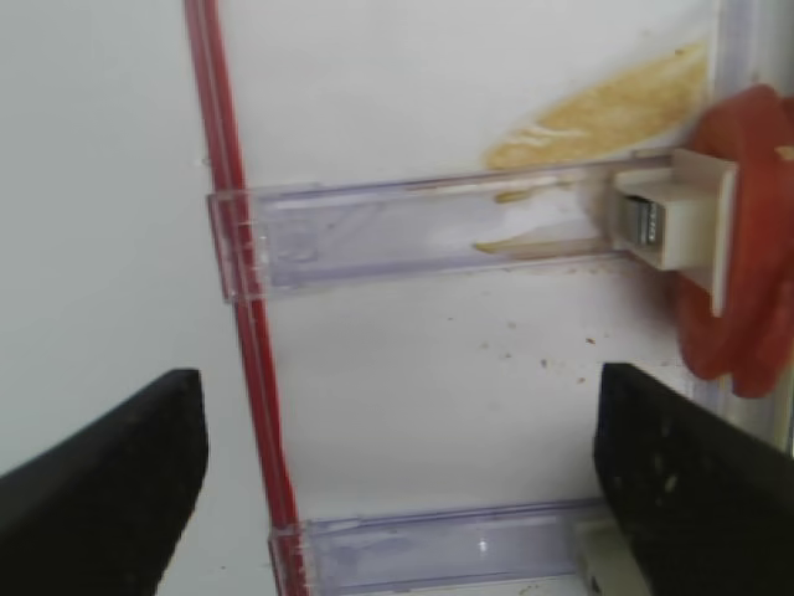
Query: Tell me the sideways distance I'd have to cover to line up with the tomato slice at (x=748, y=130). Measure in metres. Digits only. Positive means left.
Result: -0.092
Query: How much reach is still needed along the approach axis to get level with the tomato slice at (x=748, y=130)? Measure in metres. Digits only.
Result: 0.060
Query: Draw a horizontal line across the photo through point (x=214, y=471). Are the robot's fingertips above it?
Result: yes
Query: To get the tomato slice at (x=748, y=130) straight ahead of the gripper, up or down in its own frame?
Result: up
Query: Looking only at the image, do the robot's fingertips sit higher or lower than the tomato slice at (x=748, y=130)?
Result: lower
